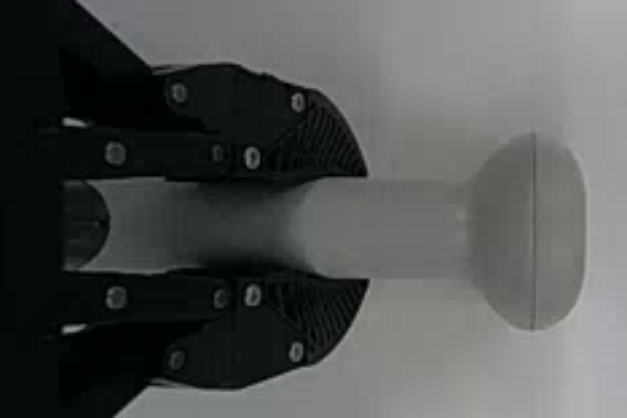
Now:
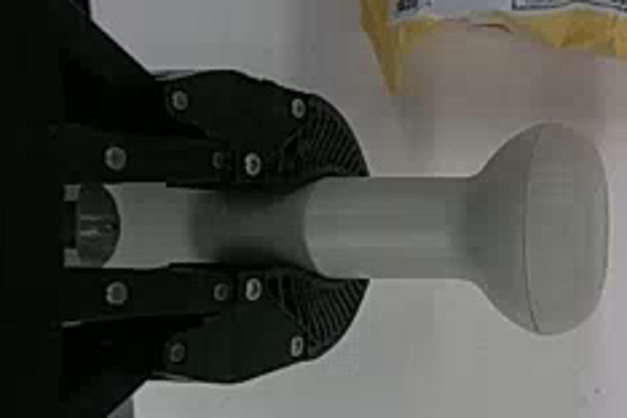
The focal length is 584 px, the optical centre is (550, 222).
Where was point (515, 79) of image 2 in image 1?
out of view
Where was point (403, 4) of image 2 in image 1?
out of view
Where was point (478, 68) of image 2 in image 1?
out of view
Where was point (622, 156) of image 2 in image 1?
out of view
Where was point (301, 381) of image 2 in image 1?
out of view
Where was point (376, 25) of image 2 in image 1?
out of view
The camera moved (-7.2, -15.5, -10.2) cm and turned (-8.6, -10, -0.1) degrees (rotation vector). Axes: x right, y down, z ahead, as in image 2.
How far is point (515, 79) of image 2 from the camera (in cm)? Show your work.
Match in image 1: out of view, so can't triangulate
Depth ≈ 29.0 cm
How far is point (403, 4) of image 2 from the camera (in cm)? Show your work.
Match in image 1: out of view, so can't triangulate
Depth ≈ 22.5 cm
